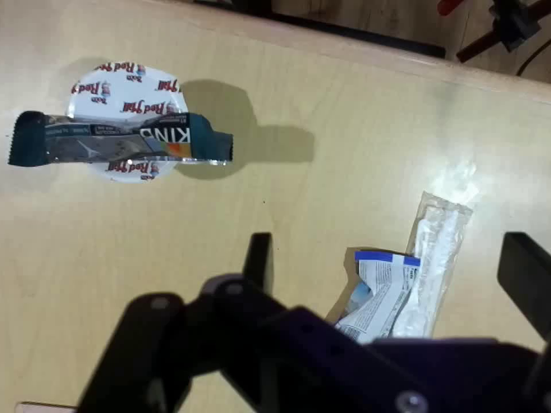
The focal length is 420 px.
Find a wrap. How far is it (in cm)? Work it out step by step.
Pixel: (117, 140)
Edge pixels: (12, 139), (232, 139)
Span in the image = 232 - 12 = 220 px
True span ~ 16.2 cm
Depth = focal length * true span / span in the image = 420 * 16.2 / 220 = 30.9 cm
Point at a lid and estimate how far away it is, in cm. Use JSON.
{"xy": [124, 94], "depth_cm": 33.6}
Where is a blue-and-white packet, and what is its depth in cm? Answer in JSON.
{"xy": [379, 293], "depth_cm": 44.2}
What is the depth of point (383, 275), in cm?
43.9
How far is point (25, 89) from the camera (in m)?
0.408
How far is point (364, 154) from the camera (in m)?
0.440
